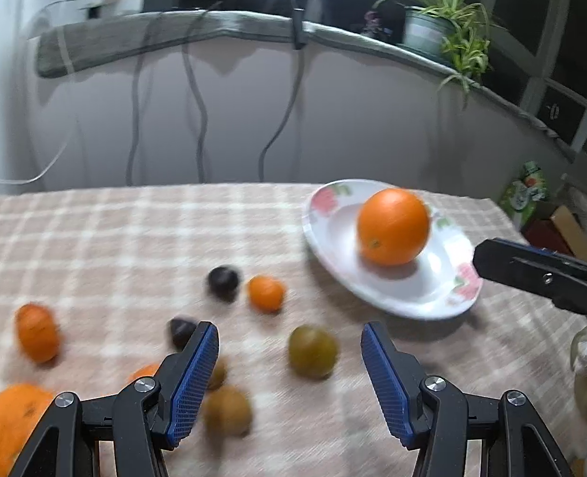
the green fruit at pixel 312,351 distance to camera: 6.3 inches
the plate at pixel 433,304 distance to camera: 8.3 inches
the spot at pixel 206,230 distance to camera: 10.0 inches
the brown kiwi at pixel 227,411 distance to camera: 4.9 inches
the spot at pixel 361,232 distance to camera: 9.2 inches
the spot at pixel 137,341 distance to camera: 6.4 inches
